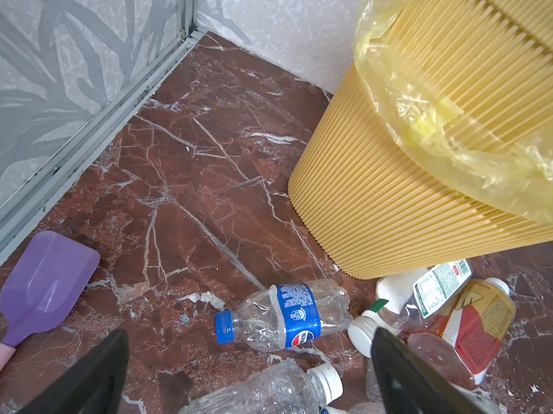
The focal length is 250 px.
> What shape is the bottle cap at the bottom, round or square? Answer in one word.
Round
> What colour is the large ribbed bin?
The large ribbed bin is yellow.
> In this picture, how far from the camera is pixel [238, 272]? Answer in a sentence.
It's about 318 mm away.
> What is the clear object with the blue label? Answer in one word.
Bottle
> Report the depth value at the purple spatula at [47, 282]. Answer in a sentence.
The camera is 231 mm from the purple spatula at [47, 282].
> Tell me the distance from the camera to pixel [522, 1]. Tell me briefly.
Depth: 136 mm.
